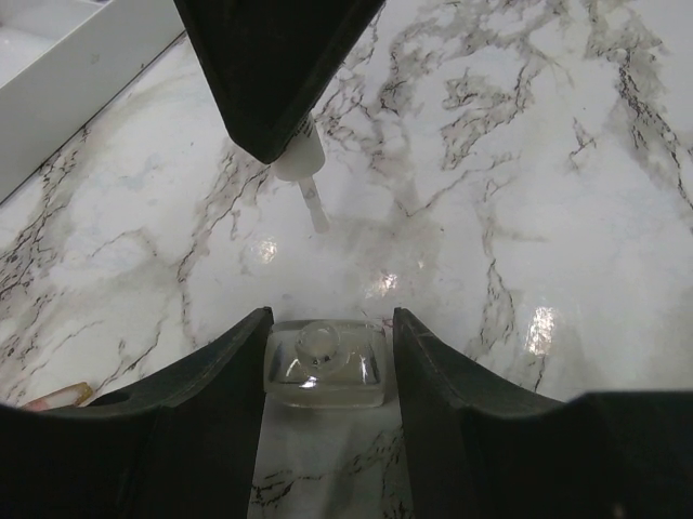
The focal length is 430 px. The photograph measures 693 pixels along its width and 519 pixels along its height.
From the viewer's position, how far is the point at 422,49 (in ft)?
0.792

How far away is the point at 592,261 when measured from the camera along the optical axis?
0.168m

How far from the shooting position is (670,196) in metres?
0.182

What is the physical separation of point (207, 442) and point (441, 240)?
0.123m

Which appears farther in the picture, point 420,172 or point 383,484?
point 420,172

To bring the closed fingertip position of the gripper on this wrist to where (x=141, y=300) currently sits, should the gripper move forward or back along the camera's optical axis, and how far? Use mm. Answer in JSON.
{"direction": "forward", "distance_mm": 19}

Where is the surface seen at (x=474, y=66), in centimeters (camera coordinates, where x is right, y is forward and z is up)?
(6.9, 23.1, 10.9)

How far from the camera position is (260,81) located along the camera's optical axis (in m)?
0.093

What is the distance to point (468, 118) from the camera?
0.211m

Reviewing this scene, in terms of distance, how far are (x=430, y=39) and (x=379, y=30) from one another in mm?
31

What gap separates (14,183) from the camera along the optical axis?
0.198 m

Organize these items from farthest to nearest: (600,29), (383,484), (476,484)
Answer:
(600,29)
(383,484)
(476,484)

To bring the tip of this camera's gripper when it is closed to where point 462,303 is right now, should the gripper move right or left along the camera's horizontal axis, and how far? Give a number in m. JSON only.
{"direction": "right", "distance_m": 0.050}

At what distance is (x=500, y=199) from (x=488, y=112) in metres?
0.055

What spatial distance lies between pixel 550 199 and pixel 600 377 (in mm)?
78

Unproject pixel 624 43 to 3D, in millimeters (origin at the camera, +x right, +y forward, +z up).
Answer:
(155, 236, 125)

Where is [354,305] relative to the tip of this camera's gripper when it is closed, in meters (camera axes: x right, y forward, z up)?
(0.008, 0.014, 0.003)

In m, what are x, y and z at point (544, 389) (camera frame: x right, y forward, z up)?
(0.067, 0.144, -0.043)

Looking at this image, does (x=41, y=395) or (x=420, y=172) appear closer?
(x=41, y=395)

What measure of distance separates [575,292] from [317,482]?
0.116 meters

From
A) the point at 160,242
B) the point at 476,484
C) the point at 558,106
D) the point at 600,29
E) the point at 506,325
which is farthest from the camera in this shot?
the point at 600,29

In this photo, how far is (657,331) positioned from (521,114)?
11.9cm

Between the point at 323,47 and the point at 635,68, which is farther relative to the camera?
the point at 635,68

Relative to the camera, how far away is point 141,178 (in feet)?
0.658

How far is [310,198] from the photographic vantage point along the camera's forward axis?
137 mm

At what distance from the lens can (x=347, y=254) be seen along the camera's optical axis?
174 mm

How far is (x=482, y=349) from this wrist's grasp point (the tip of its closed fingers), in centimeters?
5.5
